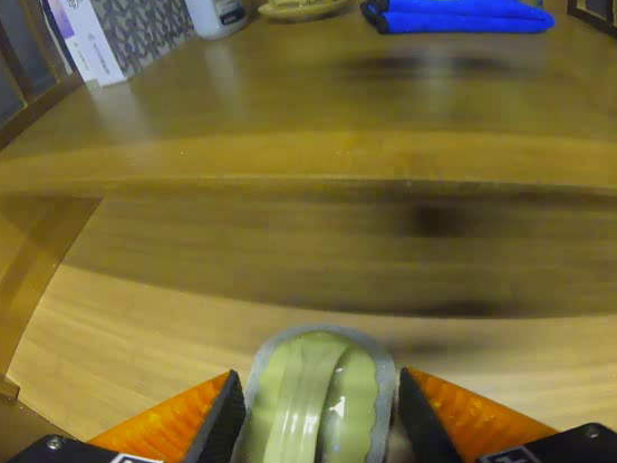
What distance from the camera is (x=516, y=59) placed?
16.3 centimetres

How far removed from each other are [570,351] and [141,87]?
334 millimetres

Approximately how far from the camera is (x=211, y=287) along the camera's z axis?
22.3cm

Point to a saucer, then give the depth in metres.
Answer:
[305,12], 0.259 metres

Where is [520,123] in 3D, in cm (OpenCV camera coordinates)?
(8.3, -4.8, 12.0)

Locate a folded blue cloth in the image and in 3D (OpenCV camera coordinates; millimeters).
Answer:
(466, 5), at (115, -190, 199)

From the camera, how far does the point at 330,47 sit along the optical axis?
0.208 m

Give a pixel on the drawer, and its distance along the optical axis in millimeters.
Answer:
(6,264), 224 millimeters

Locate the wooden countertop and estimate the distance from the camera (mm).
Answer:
[372, 116], 138 mm

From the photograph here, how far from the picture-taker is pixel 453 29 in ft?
0.665

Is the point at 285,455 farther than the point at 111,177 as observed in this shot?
No

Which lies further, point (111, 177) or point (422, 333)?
point (422, 333)

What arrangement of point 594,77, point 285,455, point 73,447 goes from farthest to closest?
1. point 594,77
2. point 285,455
3. point 73,447

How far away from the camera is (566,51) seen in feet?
0.560

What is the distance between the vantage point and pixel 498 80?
147 millimetres

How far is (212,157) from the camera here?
14.0 centimetres

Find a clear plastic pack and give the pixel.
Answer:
(316, 434)

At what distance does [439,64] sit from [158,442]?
22.4cm

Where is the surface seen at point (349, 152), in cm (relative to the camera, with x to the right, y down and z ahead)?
(1.4, -3.2, 12.4)

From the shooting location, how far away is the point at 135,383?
183 mm

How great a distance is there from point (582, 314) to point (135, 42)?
0.395m

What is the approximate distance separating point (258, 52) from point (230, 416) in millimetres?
246
